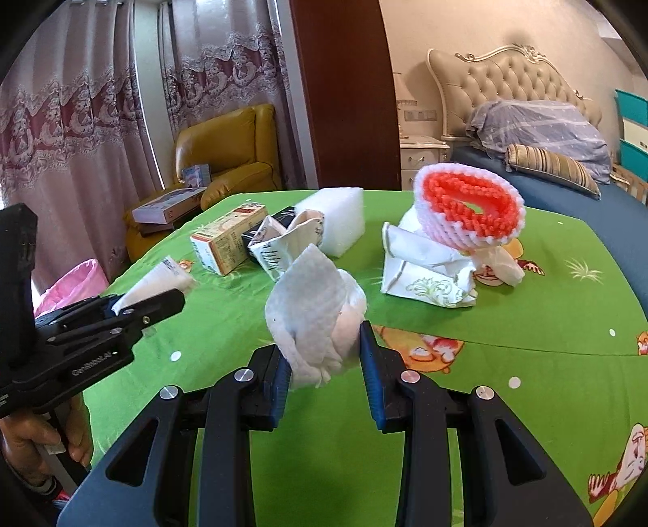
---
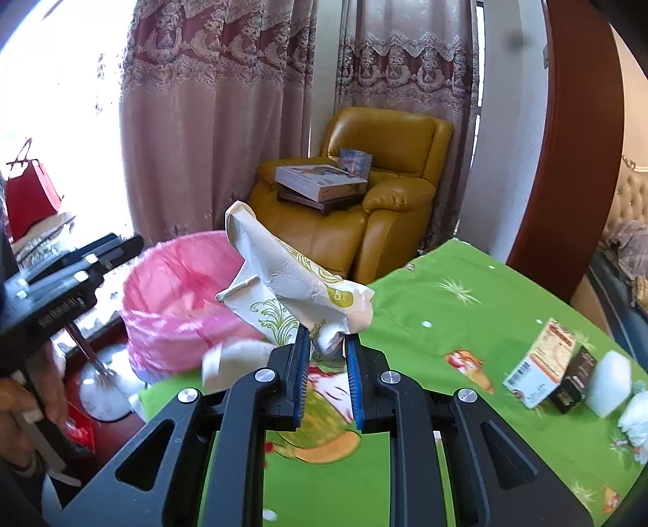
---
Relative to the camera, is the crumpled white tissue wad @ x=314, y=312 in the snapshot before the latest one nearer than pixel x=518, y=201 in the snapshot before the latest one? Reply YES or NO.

YES

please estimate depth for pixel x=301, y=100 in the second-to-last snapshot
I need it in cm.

Measured from the camera, pixel x=301, y=100 in the second-to-last snapshot is 132.7 cm away.

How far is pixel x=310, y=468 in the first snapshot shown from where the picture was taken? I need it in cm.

The distance from the camera to pixel x=310, y=468 in the first snapshot shown is 11.0 cm.

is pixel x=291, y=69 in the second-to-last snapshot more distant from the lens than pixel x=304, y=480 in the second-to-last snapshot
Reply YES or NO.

YES

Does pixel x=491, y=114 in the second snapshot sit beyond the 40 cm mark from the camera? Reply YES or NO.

YES

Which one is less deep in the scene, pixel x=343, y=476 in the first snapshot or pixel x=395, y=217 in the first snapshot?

Of pixel x=343, y=476 in the first snapshot and pixel x=395, y=217 in the first snapshot, the camera is closer to pixel x=343, y=476 in the first snapshot.

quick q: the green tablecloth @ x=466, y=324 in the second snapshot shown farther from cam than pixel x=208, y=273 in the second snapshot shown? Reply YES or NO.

NO

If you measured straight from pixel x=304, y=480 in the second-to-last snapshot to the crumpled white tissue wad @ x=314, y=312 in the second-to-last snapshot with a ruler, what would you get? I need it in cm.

The crumpled white tissue wad @ x=314, y=312 in the second-to-last snapshot lies at a distance from pixel x=304, y=480 in the second-to-last snapshot of about 10.4 cm.

